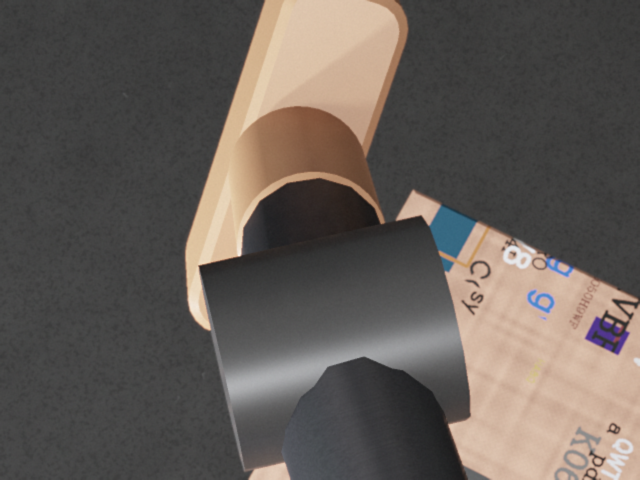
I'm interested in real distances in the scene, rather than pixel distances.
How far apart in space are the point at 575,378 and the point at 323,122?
39.9 cm

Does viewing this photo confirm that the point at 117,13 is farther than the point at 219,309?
Yes

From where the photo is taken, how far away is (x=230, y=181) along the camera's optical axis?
0.70 metres

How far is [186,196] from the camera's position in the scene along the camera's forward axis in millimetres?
1843

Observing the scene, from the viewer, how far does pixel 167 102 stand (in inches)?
73.77

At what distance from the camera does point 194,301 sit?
73.6 cm

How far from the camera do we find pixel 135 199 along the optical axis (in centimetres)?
184.3

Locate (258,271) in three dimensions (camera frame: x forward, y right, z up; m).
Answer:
(0.577, -0.015, -0.008)

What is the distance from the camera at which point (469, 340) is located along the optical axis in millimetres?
1080

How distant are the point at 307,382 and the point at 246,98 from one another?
0.18m

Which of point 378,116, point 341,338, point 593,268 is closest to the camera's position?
point 341,338

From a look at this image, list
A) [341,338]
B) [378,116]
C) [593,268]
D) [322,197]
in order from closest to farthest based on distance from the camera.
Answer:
[341,338] → [322,197] → [378,116] → [593,268]

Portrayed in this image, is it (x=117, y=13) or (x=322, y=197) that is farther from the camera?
(x=117, y=13)

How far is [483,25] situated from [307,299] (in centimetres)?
134.5

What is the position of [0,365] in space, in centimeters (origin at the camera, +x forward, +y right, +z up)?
(179.3, -24.0, -9.4)

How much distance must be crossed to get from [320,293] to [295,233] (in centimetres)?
4.6

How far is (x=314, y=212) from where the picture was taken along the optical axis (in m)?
0.62

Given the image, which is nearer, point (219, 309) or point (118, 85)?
point (219, 309)

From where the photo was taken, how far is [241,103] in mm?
739

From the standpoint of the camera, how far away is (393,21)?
710 millimetres

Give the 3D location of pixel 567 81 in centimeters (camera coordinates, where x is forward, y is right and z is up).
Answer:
(187.5, 19.4, 12.4)

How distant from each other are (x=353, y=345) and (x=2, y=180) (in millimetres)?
1311

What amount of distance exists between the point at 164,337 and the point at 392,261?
1.24 meters
